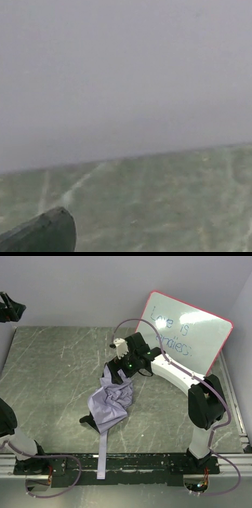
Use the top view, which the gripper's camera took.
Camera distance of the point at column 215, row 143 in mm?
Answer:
613 millimetres.
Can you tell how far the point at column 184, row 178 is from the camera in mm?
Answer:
585 millimetres.
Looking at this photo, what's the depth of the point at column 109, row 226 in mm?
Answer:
545 millimetres.
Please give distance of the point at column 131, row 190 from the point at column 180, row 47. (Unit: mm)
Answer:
192 millimetres.
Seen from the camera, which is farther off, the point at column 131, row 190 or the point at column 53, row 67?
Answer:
The point at column 131, row 190.
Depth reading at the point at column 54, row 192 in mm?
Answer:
572 millimetres.
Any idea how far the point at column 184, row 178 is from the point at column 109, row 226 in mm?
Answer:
111 millimetres.
